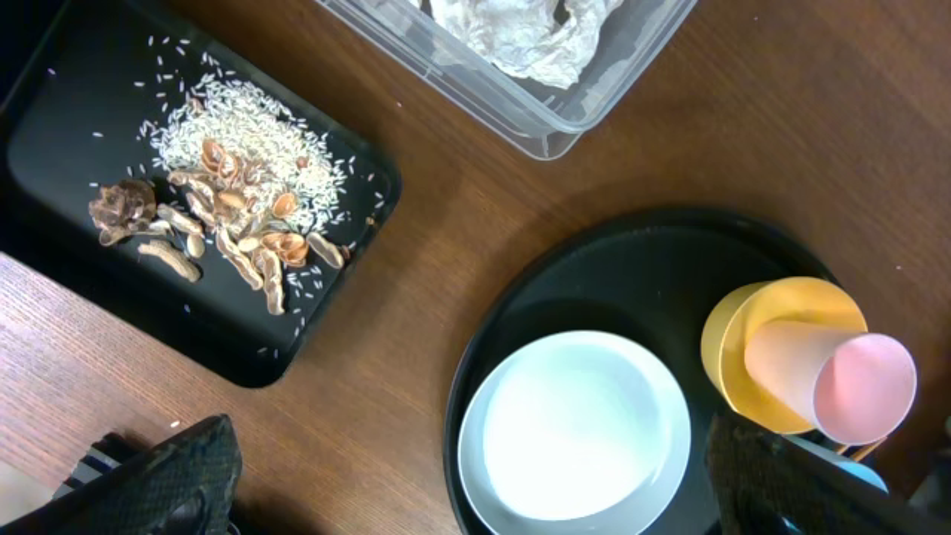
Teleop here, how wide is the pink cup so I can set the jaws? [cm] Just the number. 6.9
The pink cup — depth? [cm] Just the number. 31.6
